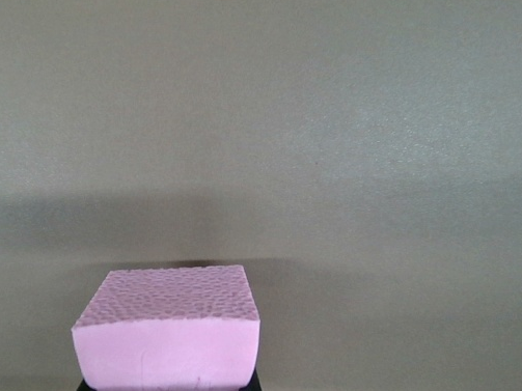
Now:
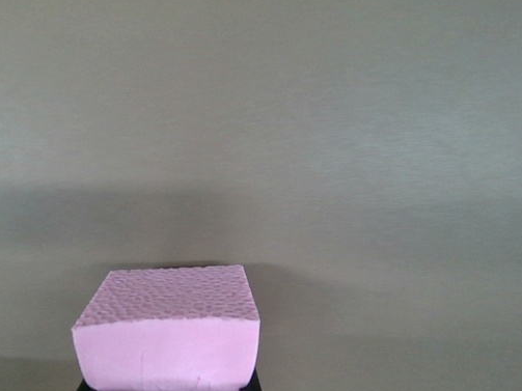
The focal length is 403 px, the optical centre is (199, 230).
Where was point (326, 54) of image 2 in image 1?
[180, 80]
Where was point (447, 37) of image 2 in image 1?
[285, 58]
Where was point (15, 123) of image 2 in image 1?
out of view
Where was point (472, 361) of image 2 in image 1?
[340, 347]
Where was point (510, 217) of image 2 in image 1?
[358, 215]
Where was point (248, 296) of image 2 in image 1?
moved
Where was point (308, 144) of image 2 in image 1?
[173, 163]
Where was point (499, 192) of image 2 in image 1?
[346, 193]
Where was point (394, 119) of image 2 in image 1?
[247, 135]
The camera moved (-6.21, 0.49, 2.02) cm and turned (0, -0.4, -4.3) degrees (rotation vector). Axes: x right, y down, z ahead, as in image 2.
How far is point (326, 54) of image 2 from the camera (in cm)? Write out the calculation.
Same point in image 1: (180, 80)
Lens distortion: small
With the camera's turn undone = (180, 80) rotated by (0, 0.4, 4.3) degrees = (194, 79)
Shift in x = 194 − 326 = -132 px
Pixels from centre = 194 − 199 = -5 px
Depth = (focal length × move right − pixels from centre × move ahead) ÷ shift = (403 × (-6.21) − (-5) × 2.02) ÷ (-132) = (-2502.63 − (-10.1)) ÷ (-132) = -2492.53 ÷ (-132) = 18.9 cm
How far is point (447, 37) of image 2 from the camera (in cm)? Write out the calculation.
Same point in image 1: (285, 58)
Lens distortion: small
With the camera's turn undone = (285, 58) rotated by (0, 0.4, 4.3) degrees = (301, 65)
Shift in x = 301 − 447 = -146 px
Pixels from centre = 301 − 199 = 102 px
Depth = (focal length × move right − pixels from centre × move ahead) ÷ shift = (403 × (-6.21) − 102 × 2.02) ÷ (-146) = (-2502.63 − 206.04) ÷ (-146) = -2708.67 ÷ (-146) = 18.6 cm
